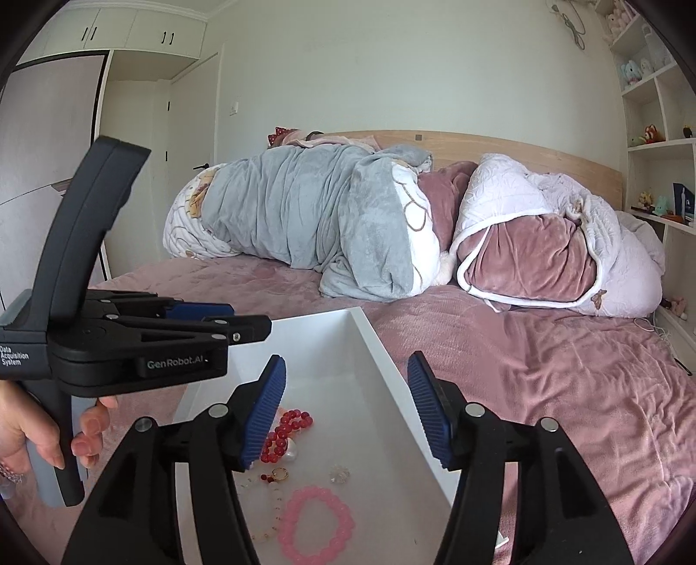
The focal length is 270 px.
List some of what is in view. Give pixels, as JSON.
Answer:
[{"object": "ring", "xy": [279, 474]}, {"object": "pink bracelet", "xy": [316, 528]}]

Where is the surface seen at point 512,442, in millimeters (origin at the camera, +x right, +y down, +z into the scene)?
(55, 51, 66)

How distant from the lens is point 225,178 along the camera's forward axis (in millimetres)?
848

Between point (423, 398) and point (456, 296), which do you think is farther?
point (456, 296)

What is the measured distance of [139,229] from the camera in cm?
192.3

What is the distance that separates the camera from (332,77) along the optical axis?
112.5 centimetres

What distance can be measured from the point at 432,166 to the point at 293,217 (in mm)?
665

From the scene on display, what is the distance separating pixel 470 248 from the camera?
1.938 ft

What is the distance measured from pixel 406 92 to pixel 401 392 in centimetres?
134.0

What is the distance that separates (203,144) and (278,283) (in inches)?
68.90

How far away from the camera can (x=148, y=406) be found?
0.889 ft

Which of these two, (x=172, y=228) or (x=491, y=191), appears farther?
(x=172, y=228)

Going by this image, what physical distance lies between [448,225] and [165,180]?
8.661 ft

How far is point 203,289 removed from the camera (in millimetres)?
679

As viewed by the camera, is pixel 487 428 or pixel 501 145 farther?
pixel 501 145

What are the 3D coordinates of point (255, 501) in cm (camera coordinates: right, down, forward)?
(-8.3, 19.1, 17.3)

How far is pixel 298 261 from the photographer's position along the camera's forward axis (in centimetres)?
83.3

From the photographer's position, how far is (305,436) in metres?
0.256
